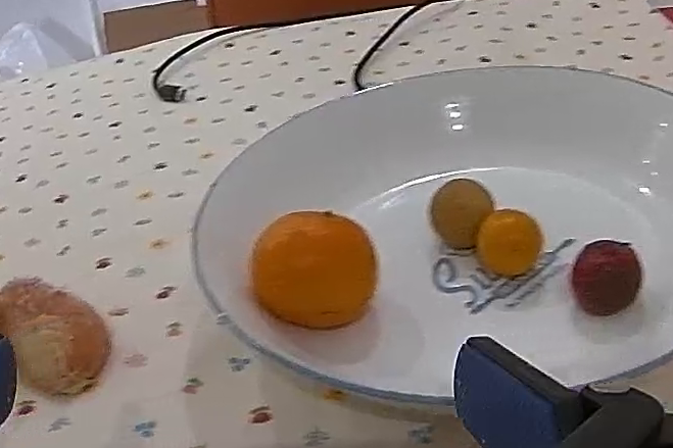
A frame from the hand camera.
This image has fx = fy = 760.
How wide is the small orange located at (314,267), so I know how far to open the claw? approximately 1.6 inches
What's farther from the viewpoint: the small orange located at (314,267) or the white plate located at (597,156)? the white plate
